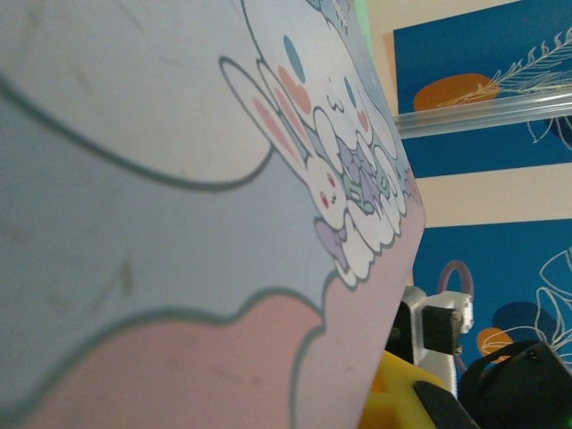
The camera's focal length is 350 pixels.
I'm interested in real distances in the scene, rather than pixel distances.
The distance separating the spot at pixel x=515, y=172 and the spot at pixel x=484, y=125 is roughly 114 mm.
The distance separating the spot at pixel x=433, y=212 and the spot at pixel x=503, y=338 is roughly 265 mm.
The distance separating the spot at pixel x=503, y=407 and the spot at pixel x=525, y=178 is roughly 612 mm.
Seen from the camera, the spot at pixel x=433, y=212 lies at a depth of 730 mm.
Measured from the camera, the spot at pixel x=484, y=125 is 730 mm away.
